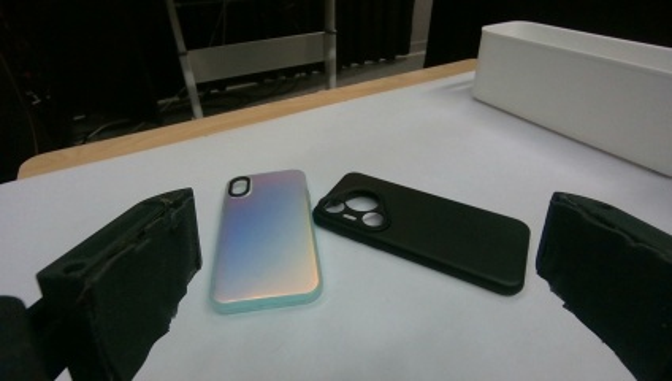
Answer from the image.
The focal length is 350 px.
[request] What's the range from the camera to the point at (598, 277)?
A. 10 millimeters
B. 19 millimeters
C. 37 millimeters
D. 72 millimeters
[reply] D
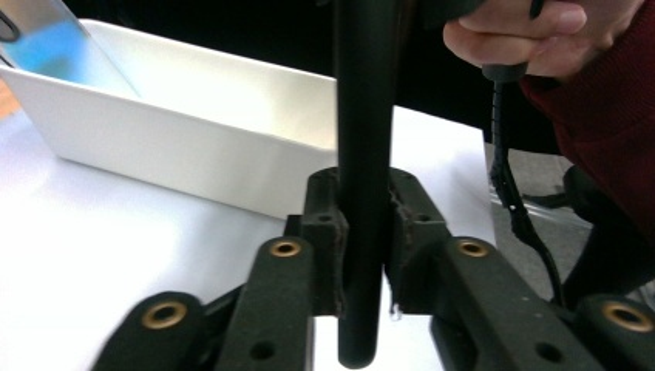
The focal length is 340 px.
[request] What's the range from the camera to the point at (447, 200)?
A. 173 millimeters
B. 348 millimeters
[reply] B
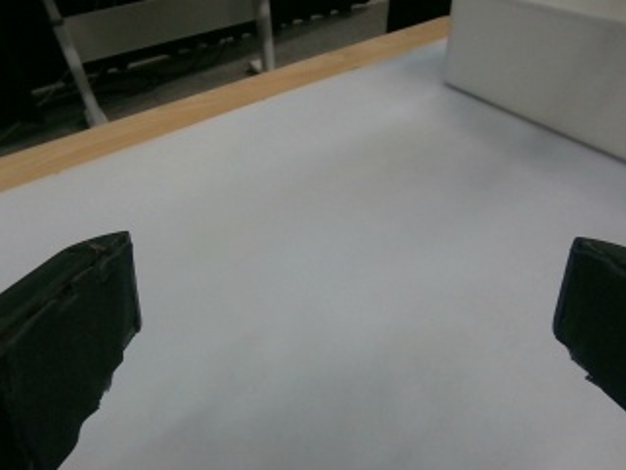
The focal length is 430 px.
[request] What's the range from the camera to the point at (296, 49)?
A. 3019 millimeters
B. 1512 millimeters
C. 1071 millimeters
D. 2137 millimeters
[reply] D
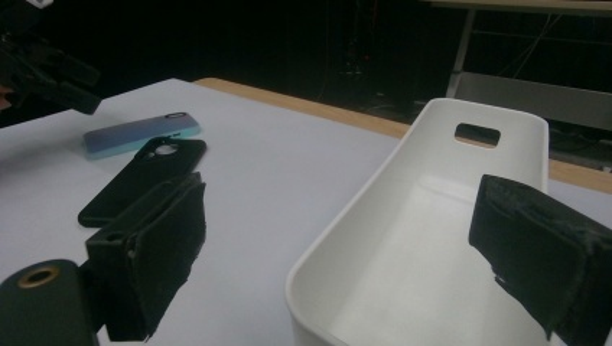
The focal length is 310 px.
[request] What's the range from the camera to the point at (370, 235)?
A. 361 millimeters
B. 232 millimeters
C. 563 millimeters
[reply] B
